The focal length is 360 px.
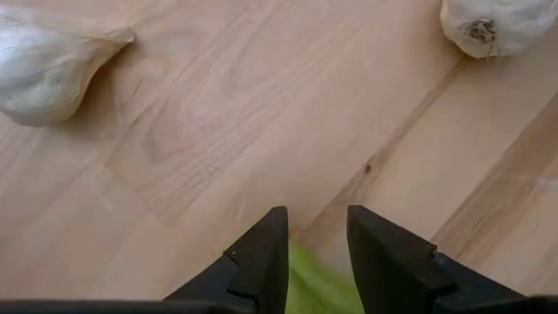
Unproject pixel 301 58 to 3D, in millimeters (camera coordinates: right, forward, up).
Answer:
(11, 174, 47)

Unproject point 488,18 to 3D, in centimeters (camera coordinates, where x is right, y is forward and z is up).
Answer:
(8.6, 14.8, 5.7)

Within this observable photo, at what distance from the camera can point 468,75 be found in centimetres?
17.6

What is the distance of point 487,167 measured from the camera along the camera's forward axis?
0.173 metres

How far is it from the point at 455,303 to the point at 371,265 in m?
0.030

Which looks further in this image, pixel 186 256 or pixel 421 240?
pixel 186 256

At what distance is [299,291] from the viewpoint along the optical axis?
164 millimetres

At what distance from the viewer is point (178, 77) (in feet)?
0.562

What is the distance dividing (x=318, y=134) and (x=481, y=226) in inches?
3.51

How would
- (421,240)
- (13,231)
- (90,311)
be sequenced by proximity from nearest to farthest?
(90,311)
(421,240)
(13,231)

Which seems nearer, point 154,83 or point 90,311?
point 90,311

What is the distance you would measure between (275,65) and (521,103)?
0.122 metres

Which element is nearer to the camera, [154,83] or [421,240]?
[421,240]

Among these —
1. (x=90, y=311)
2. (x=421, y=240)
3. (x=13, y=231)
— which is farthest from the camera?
(x=13, y=231)

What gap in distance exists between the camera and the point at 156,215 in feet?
0.544

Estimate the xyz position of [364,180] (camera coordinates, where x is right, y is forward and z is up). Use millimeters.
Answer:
(40, 170, -11)

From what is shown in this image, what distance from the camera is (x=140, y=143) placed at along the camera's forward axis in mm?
168

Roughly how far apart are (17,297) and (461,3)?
0.232 metres

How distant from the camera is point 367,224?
3.48 inches

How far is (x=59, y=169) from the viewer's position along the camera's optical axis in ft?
0.545

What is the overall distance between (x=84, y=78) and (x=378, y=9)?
0.139 m

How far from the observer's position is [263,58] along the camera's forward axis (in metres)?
0.173

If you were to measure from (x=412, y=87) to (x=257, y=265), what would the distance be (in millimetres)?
138
